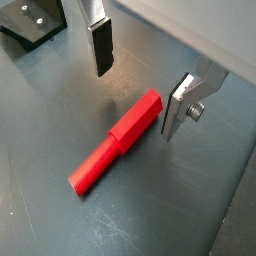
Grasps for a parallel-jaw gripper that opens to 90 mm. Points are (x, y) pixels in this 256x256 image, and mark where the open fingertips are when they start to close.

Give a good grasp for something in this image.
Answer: [[107, 127], [136, 164]]

